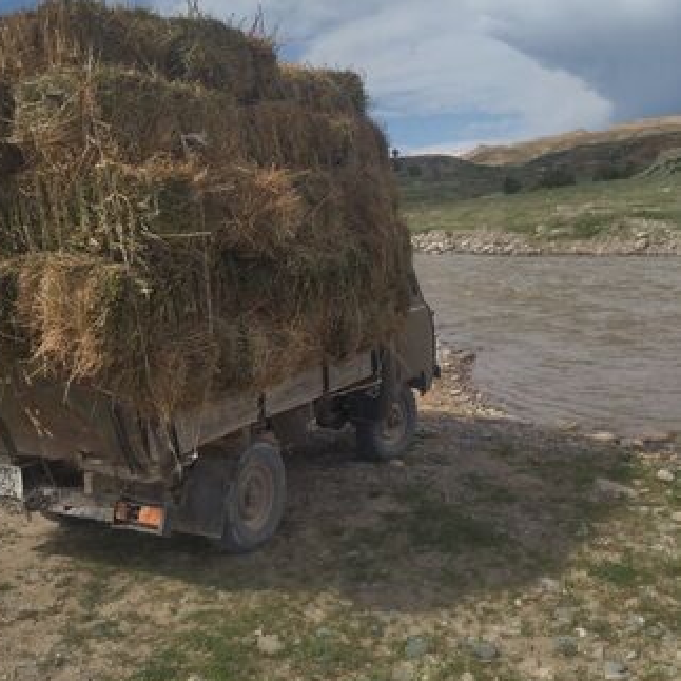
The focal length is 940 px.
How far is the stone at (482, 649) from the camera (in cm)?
598.2
